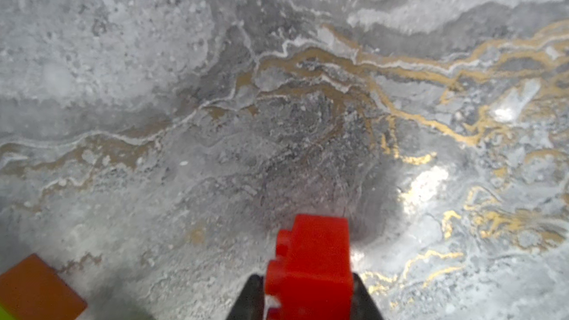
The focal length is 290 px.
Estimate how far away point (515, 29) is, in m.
0.090
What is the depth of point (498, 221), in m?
0.103
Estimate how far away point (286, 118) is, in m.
0.103
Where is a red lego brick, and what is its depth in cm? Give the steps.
Pixel: (308, 272)
Endpoints: (280, 303), (350, 303)
Size in the image = 350 - 280 = 70 px
True size ~ 1.8 cm
Depth = focal length * true size / size in the image = 290 * 1.8 / 70 = 7.5 cm
